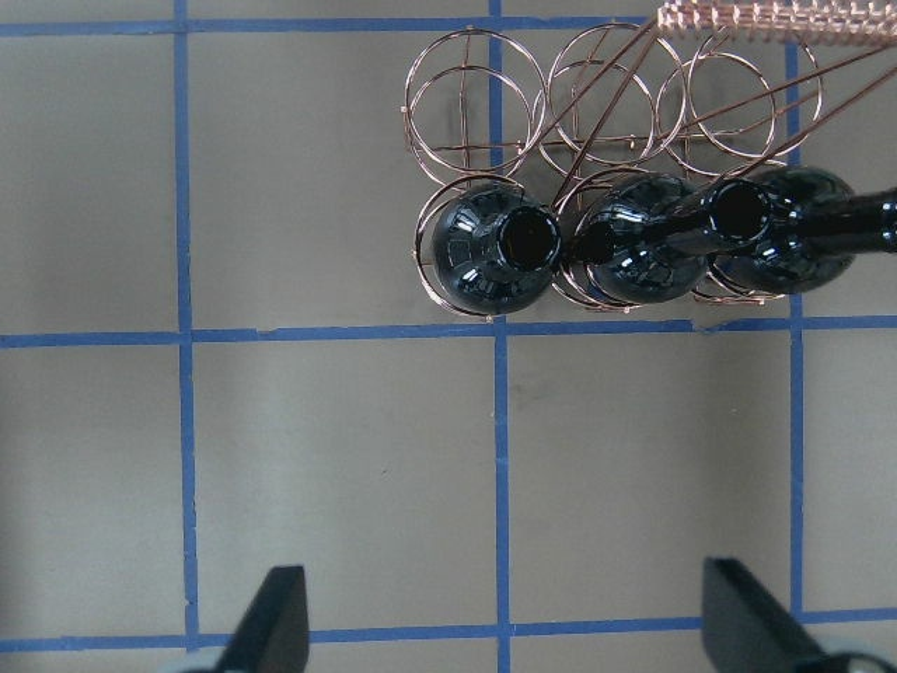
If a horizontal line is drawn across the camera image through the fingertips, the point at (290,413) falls above it.
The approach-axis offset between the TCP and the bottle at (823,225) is 16.1 cm.
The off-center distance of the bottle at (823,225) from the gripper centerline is 16.7 cm to the right.
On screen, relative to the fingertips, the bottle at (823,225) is higher.
